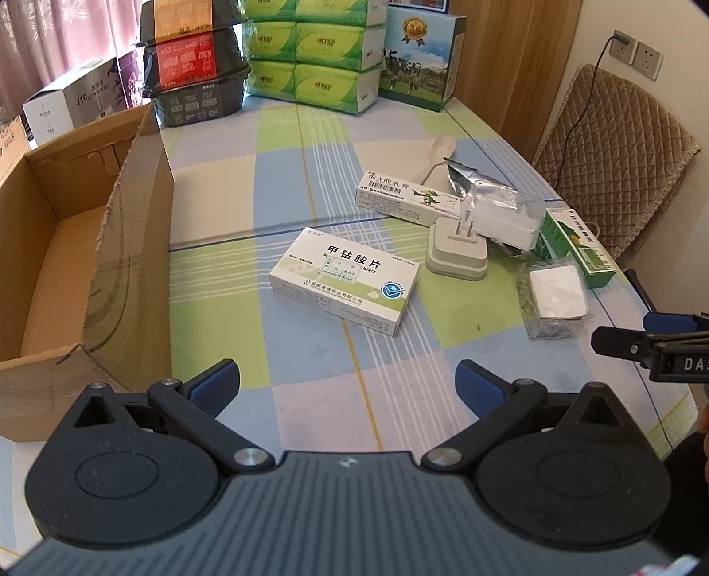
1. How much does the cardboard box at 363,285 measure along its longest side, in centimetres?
about 11.8 centimetres
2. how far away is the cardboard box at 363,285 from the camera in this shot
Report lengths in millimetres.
about 279 millimetres
